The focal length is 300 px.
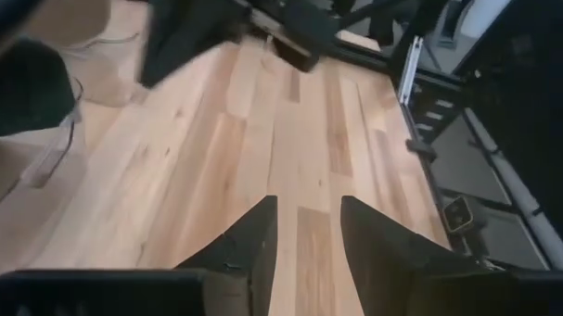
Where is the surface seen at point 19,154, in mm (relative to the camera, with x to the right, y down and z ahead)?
(-296, -4, 338)

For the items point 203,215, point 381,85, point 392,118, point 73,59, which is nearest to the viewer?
point 203,215

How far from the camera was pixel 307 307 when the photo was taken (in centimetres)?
31.6

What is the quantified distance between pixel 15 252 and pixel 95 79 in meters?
0.27

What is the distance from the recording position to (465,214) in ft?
1.37

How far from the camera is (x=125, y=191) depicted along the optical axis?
1.133 ft

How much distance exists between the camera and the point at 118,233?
311mm

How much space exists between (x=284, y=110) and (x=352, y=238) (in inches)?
17.86

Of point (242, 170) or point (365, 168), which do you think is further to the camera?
point (365, 168)

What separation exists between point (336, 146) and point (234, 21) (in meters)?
0.34

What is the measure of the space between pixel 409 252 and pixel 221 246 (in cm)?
4.2

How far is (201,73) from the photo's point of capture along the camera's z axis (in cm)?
53.6

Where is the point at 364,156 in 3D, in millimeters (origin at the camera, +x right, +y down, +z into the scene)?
(143, -3, 512)

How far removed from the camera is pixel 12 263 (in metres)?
0.27

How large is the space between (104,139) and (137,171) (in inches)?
2.70

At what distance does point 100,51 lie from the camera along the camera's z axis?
49.6 cm

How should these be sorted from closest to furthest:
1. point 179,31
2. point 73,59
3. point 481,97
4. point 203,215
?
point 179,31
point 203,215
point 73,59
point 481,97

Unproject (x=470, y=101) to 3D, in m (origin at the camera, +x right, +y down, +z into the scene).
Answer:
(0.495, -0.148, 0.776)

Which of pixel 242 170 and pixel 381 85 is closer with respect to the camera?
pixel 242 170

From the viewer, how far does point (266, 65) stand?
0.62 m

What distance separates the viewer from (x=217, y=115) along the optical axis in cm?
47.5

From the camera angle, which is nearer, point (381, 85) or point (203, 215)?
point (203, 215)

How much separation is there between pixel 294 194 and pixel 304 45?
22.7cm
